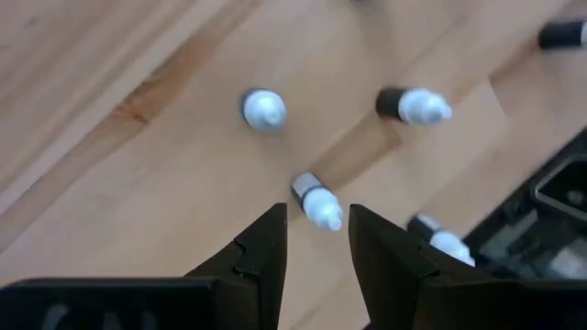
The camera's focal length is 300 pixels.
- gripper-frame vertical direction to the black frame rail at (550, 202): down
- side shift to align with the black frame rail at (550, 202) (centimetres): 16.8 right
